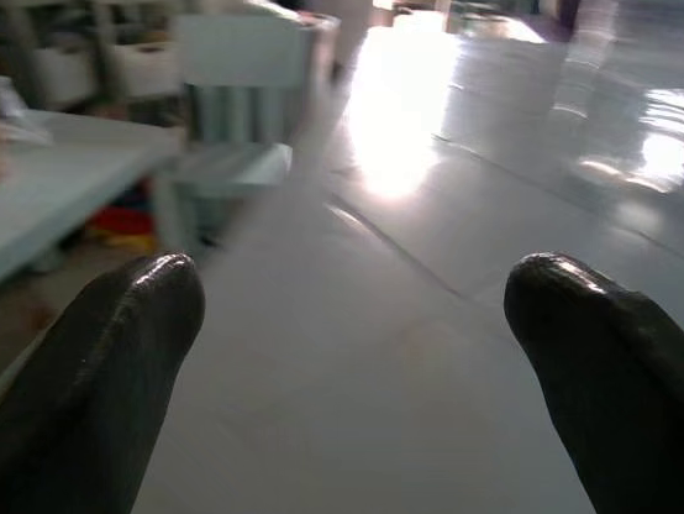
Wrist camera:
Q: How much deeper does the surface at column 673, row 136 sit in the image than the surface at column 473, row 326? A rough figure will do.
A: about 7 cm
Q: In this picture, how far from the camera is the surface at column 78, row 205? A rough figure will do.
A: about 79 cm
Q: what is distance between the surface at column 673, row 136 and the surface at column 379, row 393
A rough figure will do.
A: about 21 cm
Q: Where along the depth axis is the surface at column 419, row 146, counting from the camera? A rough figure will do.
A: about 35 cm
